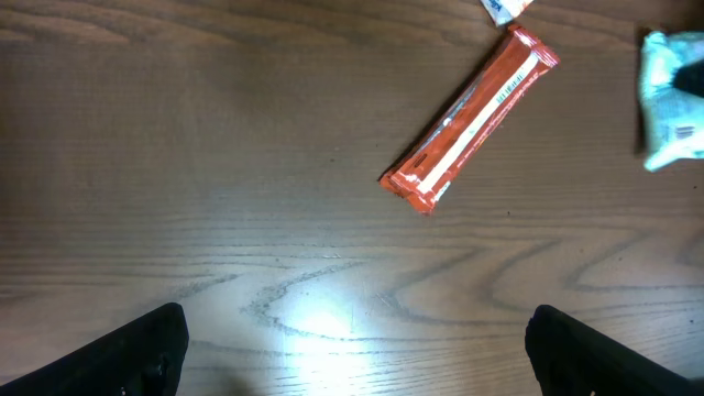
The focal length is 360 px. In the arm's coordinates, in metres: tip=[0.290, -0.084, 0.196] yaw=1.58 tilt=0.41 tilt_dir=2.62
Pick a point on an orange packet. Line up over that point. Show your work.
Orange packet: at (419, 179)
Going straight down, the gripper lands at: (299, 213)
Error right in the image ≈ 0.097 m
Error up in the image ≈ 0.028 m
Image right, in the arm's axes = (cos(yaw), sin(yaw)) = (cos(1.58), sin(1.58)) = (-0.009, 1.000)
Image up, in the arm's axes = (-sin(yaw), cos(yaw)) = (-1.000, -0.009)
Move = error right · image right + error up · image up = 0.097 · (-0.009, 1.000) + 0.028 · (-1.000, -0.009) = (-0.029, 0.097) m
Goal = tip + move = (0.290, -0.084) + (-0.029, 0.097) = (0.261, 0.013) m
Distance to move = √((-0.029)² + 0.097²) = 0.101 m
Lined up before the move (within 0.02 m)? 0.101 ≥ 0.02, so no
